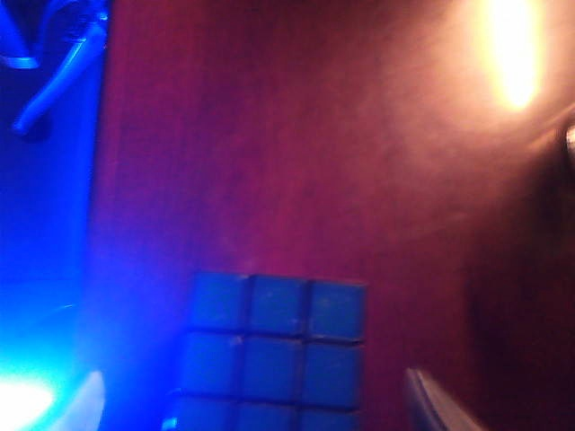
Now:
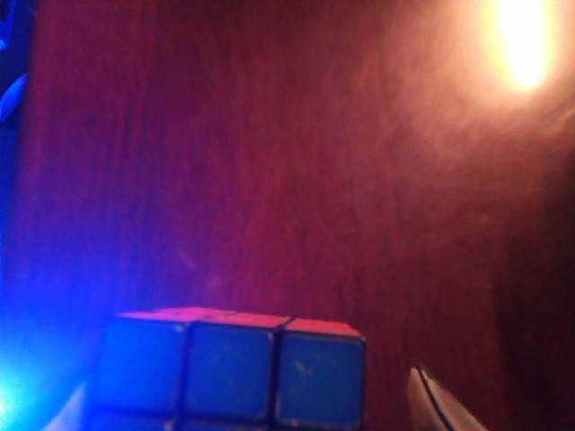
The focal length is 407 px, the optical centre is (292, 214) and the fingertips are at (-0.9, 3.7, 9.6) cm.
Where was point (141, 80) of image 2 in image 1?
[193, 106]
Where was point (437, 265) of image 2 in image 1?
[421, 251]
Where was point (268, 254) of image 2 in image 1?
[291, 242]
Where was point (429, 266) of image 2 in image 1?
[414, 251]
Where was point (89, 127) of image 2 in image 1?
[152, 142]
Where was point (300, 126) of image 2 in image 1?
[316, 143]
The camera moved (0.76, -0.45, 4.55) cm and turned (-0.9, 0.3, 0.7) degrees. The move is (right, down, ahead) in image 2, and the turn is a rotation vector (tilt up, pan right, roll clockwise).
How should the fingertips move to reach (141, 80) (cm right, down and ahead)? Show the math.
Same point in image 1: (193, 106)
Lens distortion: small
With the camera's turn undone = (193, 106) rotated by (0.9, -0.3, -0.7) degrees = (189, 100)
Shift in x = 189 − 141 = 48 px
Pixels from centre = 189 − 292 = -103 px
Depth = (focal length × move right − pixels from centre × move ahead) / shift = (407 × 0.76 − (-103) × 4.55) / 48 = (309.32 − (-468.65)) / 48 = 777.97 / 48 = 16.2 cm
Right of the camera = (x − centre x) × depth / focal length = (141 − 292) × 16.2 / 407 = -6.0 cm
Down from the camera = (y − centre y) × depth / focal length = (80 − 214) × 16.2 / 407 = -5.3 cm
Offset = (right, down, depth) − fingertips = (-6.0, -5.3, 16.2) − (-0.9, 3.7, 9.6) = (-5.1, -9.0, 6.6) cm
If I closed now, would that point be between the fingertips? no
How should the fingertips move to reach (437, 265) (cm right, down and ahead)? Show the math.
Same point in image 1: (421, 251)
Lens distortion: small
With the camera's turn undone = (421, 251) rotated by (0.9, -0.3, -0.7) degrees = (419, 243)
Shift in y = 243 − 265 = -22 px
Pixels from centre = 243 − 214 = 29 px
Depth = (focal length × move down − pixels from centre × move ahead) / shift = (407 × (-0.45) − 29 × 4.55) / (-22) = (-183.15 − 131.95) / (-22) = -315.1 / (-22) = 14.3 cm
Right of the camera = (x − centre x) × depth / focal length = (437 − 292) × 14.3 / 407 = 5.1 cm
Down from the camera = (y − centre y) × depth / focal length = (265 − 214) × 14.3 / 407 = 1.8 cm
Offset = (right, down, depth) − fingertips = (5.1, 1.8, 14.3) − (-0.9, 3.7, 9.6) = (6.0, -1.9, 4.7) cm
If I closed now, would that point be between the fingertips? no
